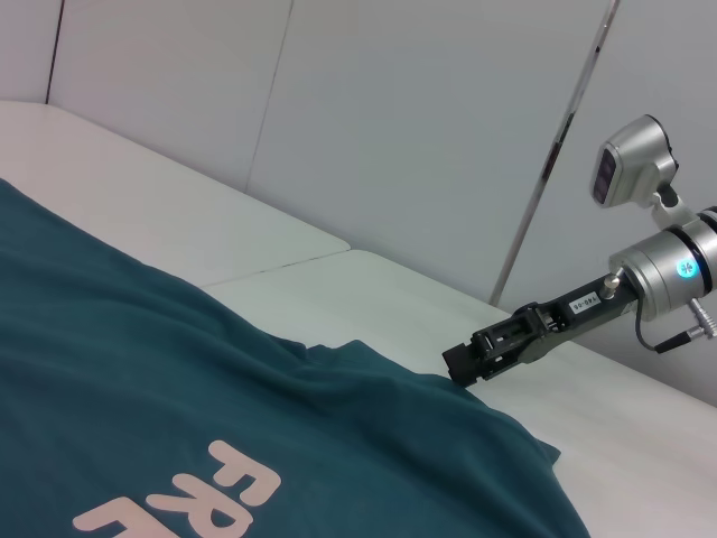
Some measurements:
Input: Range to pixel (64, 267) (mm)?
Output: 550mm
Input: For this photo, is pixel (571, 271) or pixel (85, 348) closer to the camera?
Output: pixel (85, 348)
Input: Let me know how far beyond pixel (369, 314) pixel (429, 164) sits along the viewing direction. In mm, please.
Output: 169mm
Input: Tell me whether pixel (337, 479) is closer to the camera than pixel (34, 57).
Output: yes
